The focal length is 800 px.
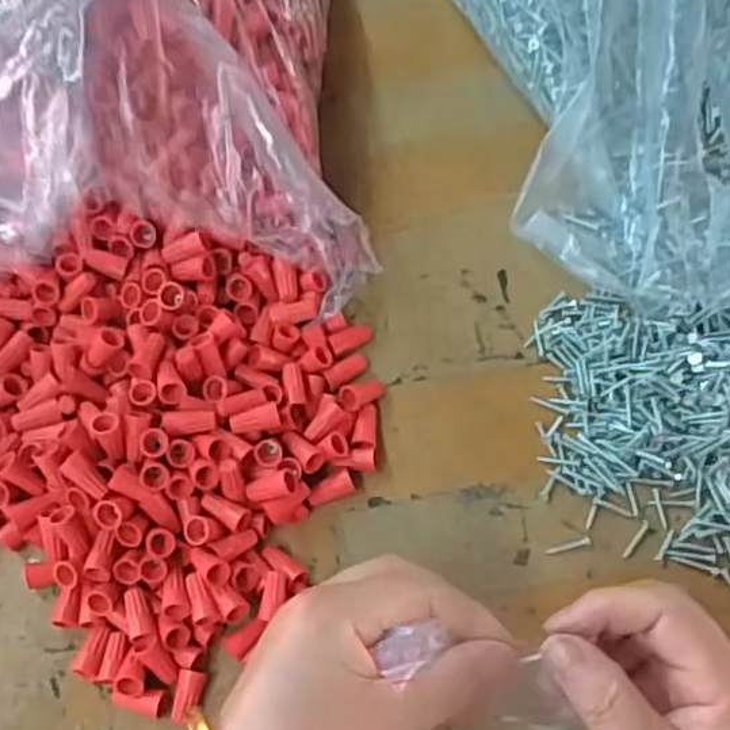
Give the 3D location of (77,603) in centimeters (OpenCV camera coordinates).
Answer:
(-12.7, 10.6, 33.6)

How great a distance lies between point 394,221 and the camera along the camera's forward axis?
0.447 meters

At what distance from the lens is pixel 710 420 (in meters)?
0.373

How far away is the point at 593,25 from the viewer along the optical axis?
1.452 ft

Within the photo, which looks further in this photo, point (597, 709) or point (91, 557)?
point (91, 557)

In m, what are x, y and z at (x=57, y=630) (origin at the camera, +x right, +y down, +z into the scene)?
(-0.137, 0.119, 0.338)

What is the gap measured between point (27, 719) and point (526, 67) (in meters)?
0.408

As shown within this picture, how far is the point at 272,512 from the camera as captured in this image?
1.155ft

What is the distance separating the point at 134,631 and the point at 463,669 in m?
0.142

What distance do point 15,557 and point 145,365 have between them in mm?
107

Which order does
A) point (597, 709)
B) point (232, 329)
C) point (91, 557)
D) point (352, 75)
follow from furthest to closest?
point (352, 75) → point (232, 329) → point (91, 557) → point (597, 709)

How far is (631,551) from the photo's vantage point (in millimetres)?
360

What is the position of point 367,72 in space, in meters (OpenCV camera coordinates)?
(0.000, -0.167, 0.499)

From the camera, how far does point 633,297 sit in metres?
0.406

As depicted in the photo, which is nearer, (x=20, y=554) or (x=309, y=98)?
(x=20, y=554)

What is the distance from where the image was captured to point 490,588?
347mm

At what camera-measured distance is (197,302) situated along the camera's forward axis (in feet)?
1.270

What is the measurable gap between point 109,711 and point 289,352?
185 mm

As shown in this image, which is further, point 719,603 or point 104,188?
point 104,188

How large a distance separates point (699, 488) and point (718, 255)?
0.384 ft

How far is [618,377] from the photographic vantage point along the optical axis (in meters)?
0.390

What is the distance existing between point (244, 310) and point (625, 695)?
0.243 meters

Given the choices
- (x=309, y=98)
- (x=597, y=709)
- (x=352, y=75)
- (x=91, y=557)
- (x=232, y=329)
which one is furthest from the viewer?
(x=352, y=75)
